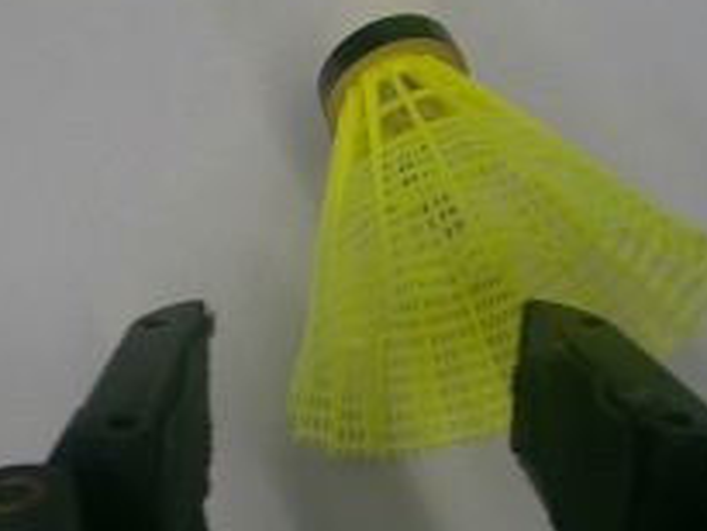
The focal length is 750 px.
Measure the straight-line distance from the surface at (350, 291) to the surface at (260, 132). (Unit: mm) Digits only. 44
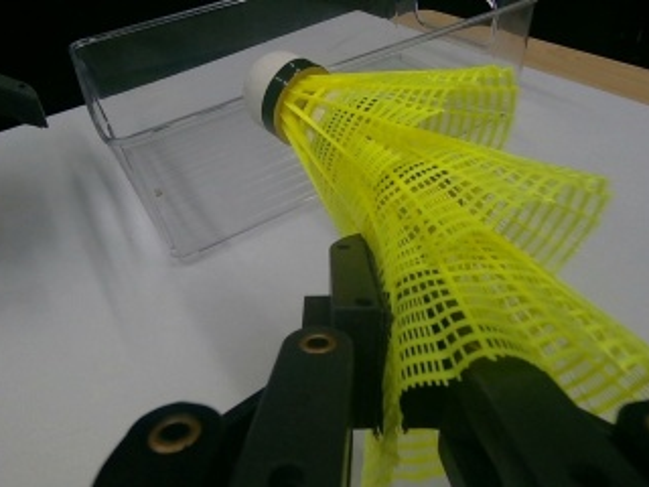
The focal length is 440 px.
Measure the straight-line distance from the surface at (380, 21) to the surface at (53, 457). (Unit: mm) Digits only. 387
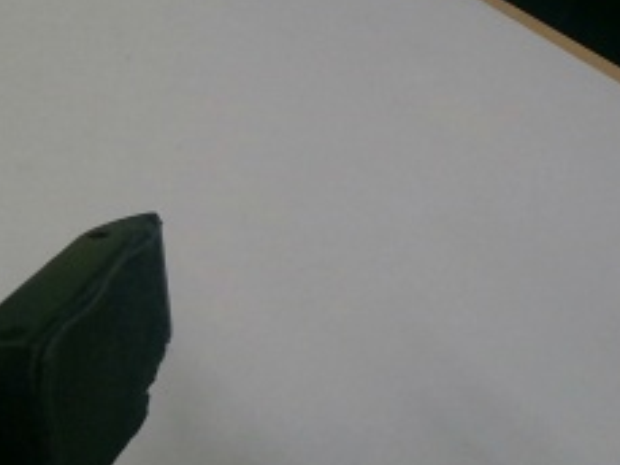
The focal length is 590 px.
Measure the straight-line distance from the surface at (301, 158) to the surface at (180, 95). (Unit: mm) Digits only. 56
